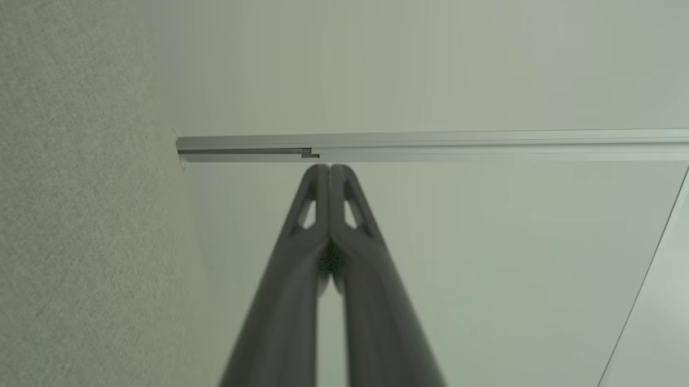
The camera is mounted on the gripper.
What's the camera depth reading for the spot at (552, 260)? Answer in m. Round it.
=> 0.77 m
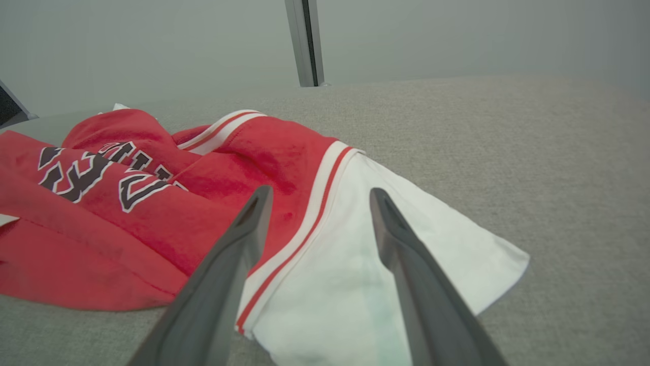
What's the camera depth reading for the spot at (534, 169)? Answer in m. Round it.
=> 0.18 m
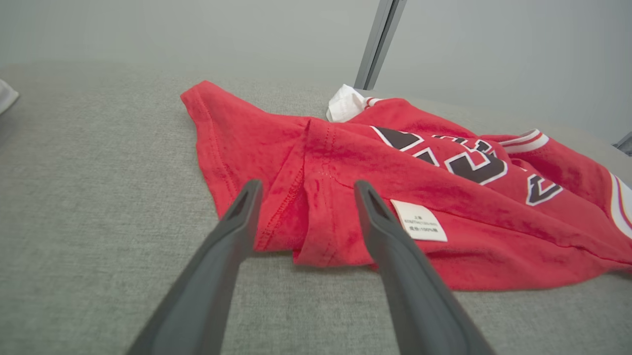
What's the camera depth reading for the spot at (102, 230)? Answer in m. Round it.
=> 0.14 m
